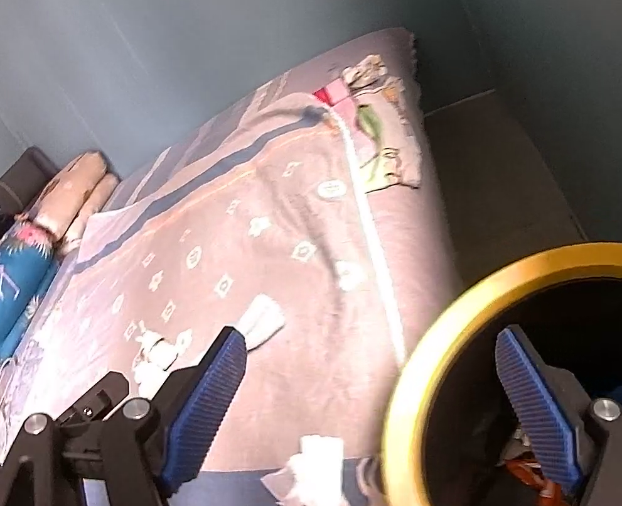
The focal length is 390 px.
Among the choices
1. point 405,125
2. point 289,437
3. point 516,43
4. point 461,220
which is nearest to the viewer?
point 289,437

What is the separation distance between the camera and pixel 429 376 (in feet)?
0.855

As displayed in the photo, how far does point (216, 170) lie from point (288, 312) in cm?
56.8

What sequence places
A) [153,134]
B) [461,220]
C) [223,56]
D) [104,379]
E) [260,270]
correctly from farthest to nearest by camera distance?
[153,134]
[223,56]
[461,220]
[260,270]
[104,379]

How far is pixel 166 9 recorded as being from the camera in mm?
1453

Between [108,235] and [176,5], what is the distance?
42.89 inches

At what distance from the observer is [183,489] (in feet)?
1.262

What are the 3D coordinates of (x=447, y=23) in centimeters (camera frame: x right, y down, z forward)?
(54.0, -95.9, 133.4)

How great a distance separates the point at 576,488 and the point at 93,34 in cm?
226.5

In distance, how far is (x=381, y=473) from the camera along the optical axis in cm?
29.0

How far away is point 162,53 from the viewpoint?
63.69 inches

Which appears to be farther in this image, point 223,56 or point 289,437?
point 223,56

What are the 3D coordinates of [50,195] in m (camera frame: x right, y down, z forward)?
(-1.422, -0.272, 1.717)

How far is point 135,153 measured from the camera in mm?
2059

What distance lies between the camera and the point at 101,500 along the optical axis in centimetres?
43.9

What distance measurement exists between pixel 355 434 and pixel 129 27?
1.987m

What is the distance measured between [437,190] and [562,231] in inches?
19.30

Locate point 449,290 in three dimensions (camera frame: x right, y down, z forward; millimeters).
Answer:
(181, 51, 484)

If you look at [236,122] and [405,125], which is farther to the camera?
[236,122]

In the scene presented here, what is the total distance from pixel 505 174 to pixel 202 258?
968 mm

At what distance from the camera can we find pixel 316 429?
351 millimetres

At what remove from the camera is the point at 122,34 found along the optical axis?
155.2 cm
